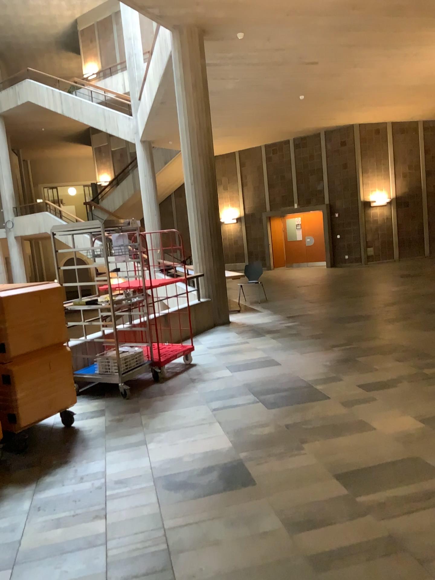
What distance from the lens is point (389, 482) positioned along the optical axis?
2803mm

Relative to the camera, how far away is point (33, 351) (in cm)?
380

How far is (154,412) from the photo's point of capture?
14.1 ft

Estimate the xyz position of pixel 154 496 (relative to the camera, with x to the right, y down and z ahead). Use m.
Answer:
(-0.38, 1.24, 2.89)

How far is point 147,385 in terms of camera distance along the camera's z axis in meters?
4.95

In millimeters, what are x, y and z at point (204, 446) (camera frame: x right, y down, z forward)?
(-106, 1152, 3518)

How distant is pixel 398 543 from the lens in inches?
89.9

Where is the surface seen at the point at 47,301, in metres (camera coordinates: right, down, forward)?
(-1.39, 0.11, 3.91)

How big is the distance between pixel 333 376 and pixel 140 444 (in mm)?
2078

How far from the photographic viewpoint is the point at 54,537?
2.59 meters

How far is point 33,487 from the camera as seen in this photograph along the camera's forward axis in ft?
10.3

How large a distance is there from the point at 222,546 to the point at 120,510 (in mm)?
706

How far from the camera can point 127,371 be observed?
4.98 meters

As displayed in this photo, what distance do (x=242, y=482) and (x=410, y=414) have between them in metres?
1.55

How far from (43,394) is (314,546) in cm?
246

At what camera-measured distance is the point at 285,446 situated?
3.40 m
